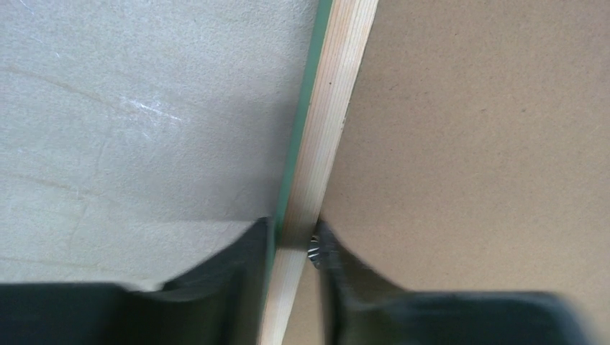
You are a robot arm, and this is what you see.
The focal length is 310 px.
### Camera-to-point (236, 223) range?
Point (236, 223) sits about 15.7 centimetres away.

### Looking at this photo, what's the depth of point (331, 159)?
I'd say 12.5 centimetres.

### Which is nearer to the camera, would you say: point (143, 199) or point (271, 22)?
Point (271, 22) is in front.

### Find the distance between point (143, 199) and point (295, 56).
Estimated: 9.3 centimetres.

### what is distance between point (236, 223) and point (549, 14)
The distance is about 16.7 centimetres.

### Point (271, 22) to point (32, 223), how far?
approx 13.6 centimetres

### Let me know the depth of point (295, 56).
12.1 centimetres from the camera.

